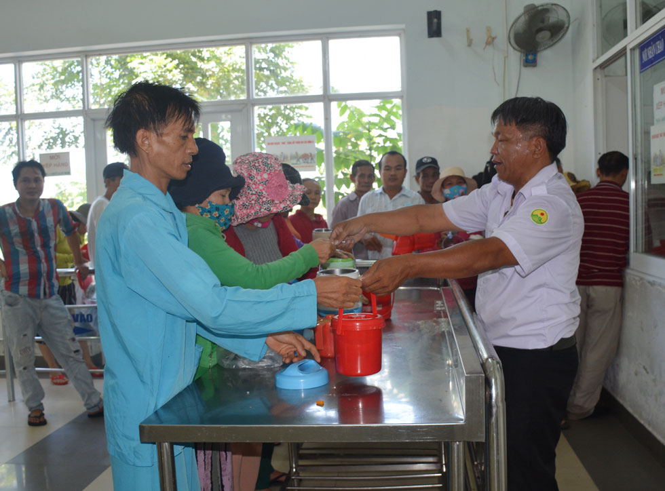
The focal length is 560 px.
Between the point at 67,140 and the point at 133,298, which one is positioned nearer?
the point at 133,298

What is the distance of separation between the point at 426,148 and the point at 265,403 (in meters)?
4.61

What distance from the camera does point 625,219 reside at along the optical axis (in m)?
3.51

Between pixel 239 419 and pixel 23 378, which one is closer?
pixel 239 419

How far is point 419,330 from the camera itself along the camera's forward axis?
2.01 m

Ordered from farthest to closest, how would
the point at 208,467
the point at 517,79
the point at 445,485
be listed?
1. the point at 517,79
2. the point at 445,485
3. the point at 208,467

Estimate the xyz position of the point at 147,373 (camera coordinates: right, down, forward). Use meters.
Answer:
(-0.43, 0.30, 1.30)

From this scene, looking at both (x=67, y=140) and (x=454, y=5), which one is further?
(x=67, y=140)

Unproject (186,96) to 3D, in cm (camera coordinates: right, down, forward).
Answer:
(-38, -38, 143)

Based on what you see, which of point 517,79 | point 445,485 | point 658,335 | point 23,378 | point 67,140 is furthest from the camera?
point 67,140

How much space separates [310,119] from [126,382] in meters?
4.99

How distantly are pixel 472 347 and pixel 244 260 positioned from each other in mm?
671

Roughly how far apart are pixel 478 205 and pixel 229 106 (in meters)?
4.47

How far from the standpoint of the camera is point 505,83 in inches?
215

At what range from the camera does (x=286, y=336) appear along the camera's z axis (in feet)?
5.36

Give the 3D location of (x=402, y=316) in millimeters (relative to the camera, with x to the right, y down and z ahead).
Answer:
(283, 288, 2256)

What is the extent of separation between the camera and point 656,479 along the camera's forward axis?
2744mm

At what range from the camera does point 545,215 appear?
1.66 m

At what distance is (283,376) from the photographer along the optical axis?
4.80 ft

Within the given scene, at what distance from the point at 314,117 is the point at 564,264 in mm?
4592

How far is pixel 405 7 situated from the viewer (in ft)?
18.2

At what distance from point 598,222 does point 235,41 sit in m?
4.21

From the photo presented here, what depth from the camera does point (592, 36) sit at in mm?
4520
